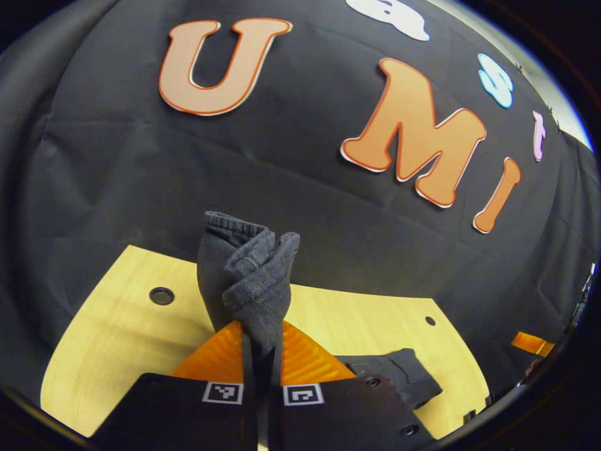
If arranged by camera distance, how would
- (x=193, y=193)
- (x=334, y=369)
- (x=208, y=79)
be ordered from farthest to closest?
(x=193, y=193), (x=208, y=79), (x=334, y=369)

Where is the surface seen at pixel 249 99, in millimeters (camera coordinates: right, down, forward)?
(-92, -289, 383)

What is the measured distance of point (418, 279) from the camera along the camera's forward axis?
28.71 inches

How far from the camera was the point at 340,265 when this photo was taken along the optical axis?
0.636 m

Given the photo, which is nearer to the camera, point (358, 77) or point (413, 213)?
point (358, 77)

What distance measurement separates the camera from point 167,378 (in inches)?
2.39

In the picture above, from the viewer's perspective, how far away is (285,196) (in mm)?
507

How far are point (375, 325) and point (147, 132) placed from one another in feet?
2.762

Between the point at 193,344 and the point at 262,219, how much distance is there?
0.354 m

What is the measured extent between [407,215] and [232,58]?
1.958ft

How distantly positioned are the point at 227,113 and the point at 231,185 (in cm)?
18.2

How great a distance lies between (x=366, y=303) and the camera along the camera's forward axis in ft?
2.238

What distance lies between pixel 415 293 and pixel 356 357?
472 millimetres

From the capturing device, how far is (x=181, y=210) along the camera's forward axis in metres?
0.503

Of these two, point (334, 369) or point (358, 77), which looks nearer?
point (334, 369)

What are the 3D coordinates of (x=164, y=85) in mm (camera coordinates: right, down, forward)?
(-279, -356, 339)

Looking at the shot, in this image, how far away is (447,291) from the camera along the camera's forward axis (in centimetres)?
82.3

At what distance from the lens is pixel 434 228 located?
23.65 inches

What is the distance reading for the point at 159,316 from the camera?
1.174 ft

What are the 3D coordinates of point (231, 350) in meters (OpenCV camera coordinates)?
(-0.033, 0.075, 0.098)

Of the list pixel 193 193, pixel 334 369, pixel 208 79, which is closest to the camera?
pixel 334 369

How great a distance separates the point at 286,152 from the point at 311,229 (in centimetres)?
22.0
